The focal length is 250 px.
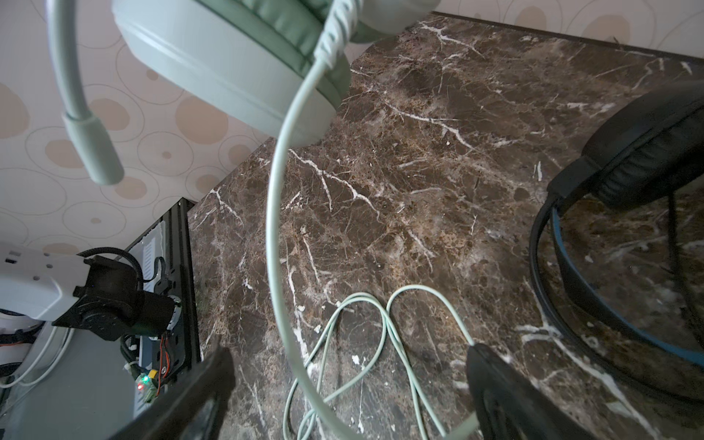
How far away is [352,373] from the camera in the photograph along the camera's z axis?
27.6 cm

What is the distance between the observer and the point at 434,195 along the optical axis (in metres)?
0.332

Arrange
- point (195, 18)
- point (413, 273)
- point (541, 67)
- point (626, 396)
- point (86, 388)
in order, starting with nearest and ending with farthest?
point (195, 18)
point (626, 396)
point (413, 273)
point (541, 67)
point (86, 388)

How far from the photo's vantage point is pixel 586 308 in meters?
0.210

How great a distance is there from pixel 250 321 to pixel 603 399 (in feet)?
1.276

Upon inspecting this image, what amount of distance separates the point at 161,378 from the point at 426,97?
593 millimetres

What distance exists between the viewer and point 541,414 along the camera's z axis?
0.061 metres

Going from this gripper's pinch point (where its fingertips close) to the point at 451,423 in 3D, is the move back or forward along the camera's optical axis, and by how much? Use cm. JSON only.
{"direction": "forward", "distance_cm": 12.7}

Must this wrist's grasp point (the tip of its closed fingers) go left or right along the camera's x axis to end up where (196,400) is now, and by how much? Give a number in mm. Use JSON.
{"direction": "left", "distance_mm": 45}

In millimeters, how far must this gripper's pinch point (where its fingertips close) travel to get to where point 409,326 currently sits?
200

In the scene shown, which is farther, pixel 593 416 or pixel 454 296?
pixel 454 296

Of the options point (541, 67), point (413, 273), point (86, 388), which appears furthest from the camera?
point (86, 388)

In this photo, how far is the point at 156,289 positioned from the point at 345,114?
498 millimetres

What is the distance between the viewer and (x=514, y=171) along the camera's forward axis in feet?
0.990

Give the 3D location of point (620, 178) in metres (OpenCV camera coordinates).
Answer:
(0.212, -0.029, 0.194)

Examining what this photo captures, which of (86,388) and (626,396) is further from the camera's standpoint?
(86,388)

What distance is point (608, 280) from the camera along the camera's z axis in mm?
220

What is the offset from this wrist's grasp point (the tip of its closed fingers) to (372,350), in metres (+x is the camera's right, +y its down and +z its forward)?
(0.025, 0.090, 0.183)

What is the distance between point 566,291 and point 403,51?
496mm

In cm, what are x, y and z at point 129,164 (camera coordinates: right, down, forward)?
(-49.1, -10.8, 54.6)

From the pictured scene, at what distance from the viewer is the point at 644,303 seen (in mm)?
204

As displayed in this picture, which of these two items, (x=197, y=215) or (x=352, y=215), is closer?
(x=352, y=215)

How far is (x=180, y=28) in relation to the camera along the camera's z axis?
0.303 ft

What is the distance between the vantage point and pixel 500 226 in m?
0.280

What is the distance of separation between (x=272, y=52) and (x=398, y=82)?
439mm

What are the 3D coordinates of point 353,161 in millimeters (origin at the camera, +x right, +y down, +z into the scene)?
(3, -91, 431)

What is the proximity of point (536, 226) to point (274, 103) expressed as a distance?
238 millimetres
